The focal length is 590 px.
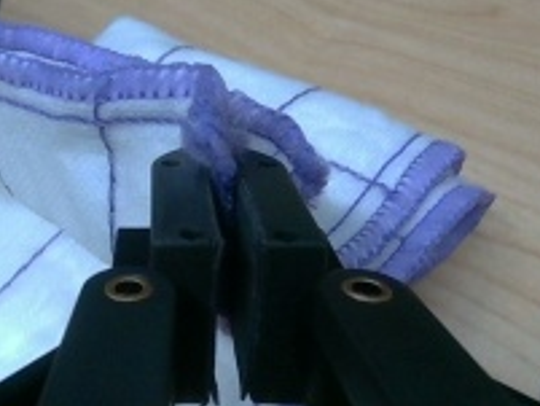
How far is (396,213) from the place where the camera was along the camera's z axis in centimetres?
15.2

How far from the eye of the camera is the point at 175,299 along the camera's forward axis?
0.228ft

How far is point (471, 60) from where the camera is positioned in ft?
0.733

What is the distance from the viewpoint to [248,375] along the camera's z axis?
80 mm

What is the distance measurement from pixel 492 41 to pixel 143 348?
0.206 meters

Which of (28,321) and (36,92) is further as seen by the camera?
(28,321)

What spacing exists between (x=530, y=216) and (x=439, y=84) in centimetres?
5.9

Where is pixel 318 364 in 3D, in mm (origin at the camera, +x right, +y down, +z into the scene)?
(6, 20, 77)

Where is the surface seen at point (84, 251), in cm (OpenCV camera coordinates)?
(-5.6, 1.5, 17.0)

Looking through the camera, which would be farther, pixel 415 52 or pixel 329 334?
pixel 415 52

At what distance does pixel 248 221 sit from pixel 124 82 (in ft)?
0.142

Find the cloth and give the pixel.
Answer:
[124, 138]

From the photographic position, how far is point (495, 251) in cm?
17.4

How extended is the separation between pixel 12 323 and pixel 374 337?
0.126 meters

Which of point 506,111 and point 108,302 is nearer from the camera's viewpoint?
point 108,302

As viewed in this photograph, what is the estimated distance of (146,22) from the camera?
24.9 cm

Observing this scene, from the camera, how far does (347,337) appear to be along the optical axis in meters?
0.066

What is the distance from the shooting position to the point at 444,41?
0.757 ft
